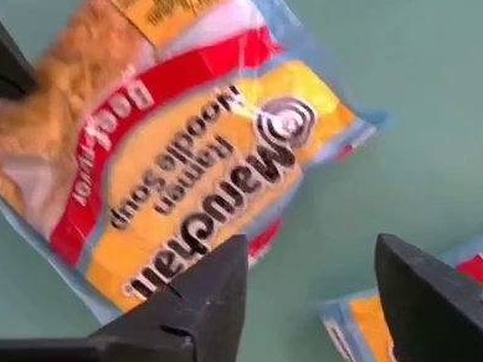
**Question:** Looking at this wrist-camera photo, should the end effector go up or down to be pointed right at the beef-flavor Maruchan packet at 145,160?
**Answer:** up

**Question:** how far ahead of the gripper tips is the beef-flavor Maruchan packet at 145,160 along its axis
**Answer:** roughly 3.7 centimeters

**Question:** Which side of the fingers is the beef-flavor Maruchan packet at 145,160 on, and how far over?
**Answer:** left by 5.8 centimeters

